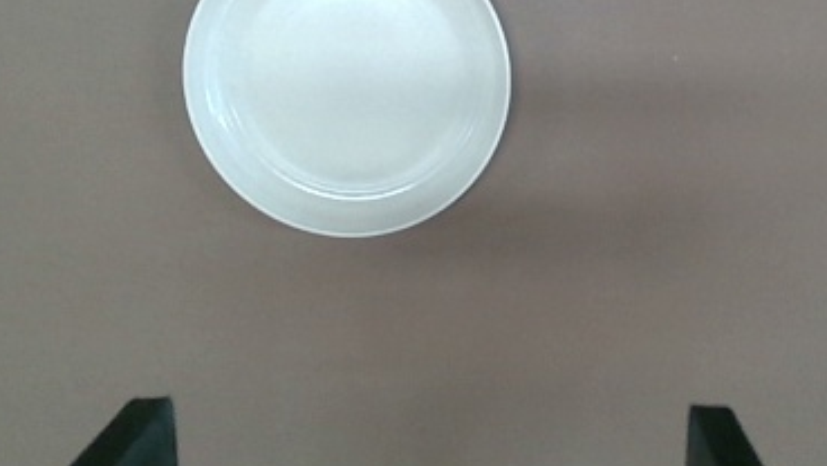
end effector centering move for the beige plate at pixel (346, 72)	left by 80 millimetres, then up by 36 millimetres
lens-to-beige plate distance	545 millimetres
